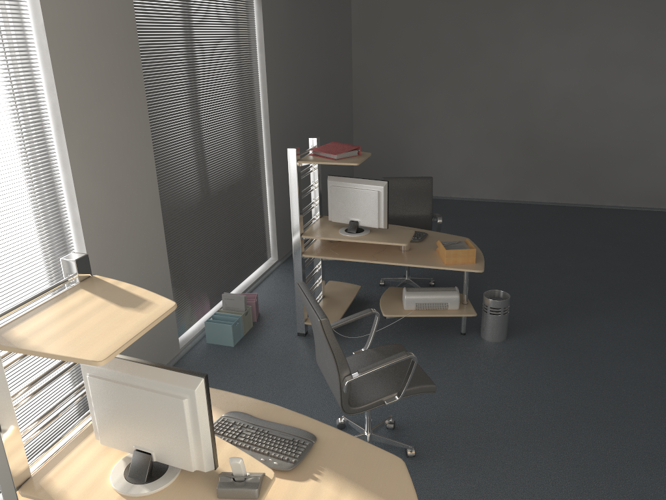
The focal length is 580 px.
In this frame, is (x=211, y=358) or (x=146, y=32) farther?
(x=211, y=358)

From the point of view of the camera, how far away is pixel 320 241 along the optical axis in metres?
4.81

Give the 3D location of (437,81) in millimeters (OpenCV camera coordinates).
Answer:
(1477, -2389, 8163)

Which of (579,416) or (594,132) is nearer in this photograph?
(579,416)

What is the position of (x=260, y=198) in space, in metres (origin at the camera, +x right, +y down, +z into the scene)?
(-0.75, -0.53, 5.93)

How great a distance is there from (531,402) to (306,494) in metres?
2.23

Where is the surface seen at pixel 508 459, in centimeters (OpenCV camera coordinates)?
(102, 122, 335)

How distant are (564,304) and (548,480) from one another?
7.77 feet

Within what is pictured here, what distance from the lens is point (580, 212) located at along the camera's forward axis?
25.8 ft

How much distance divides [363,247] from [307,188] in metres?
0.66

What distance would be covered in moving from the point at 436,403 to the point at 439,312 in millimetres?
859

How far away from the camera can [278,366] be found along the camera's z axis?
4.37 meters

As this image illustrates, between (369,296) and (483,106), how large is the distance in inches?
157

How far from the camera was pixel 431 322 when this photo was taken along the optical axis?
4.98 m

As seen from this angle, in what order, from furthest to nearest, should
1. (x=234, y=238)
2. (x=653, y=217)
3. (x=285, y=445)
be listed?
(x=653, y=217)
(x=234, y=238)
(x=285, y=445)

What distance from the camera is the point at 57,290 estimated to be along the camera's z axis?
3359mm

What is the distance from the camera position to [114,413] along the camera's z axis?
6.66ft

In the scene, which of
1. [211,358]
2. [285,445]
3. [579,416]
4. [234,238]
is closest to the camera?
[285,445]

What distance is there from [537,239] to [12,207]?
18.6ft

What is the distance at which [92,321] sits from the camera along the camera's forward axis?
189 cm

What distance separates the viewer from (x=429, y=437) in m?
3.56

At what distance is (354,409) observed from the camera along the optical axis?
3.04 metres

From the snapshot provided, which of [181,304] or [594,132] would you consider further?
[594,132]
